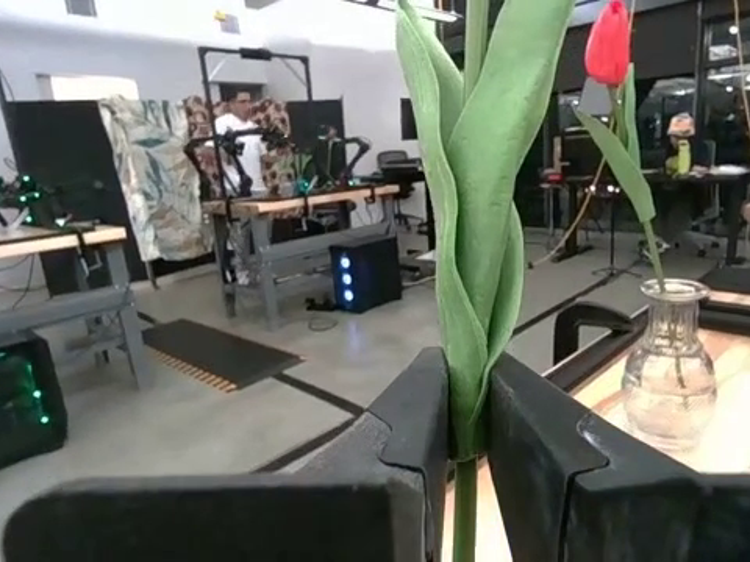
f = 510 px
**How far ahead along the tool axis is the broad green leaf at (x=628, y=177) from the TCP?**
approximately 10.4 in

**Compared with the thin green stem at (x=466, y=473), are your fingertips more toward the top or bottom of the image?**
top

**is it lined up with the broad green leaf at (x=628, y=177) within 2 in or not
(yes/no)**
no

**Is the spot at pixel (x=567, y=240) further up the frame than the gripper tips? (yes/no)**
yes

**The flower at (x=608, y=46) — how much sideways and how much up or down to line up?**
right 4.4 in, up 3.5 in

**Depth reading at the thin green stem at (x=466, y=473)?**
approximately 4.1 in

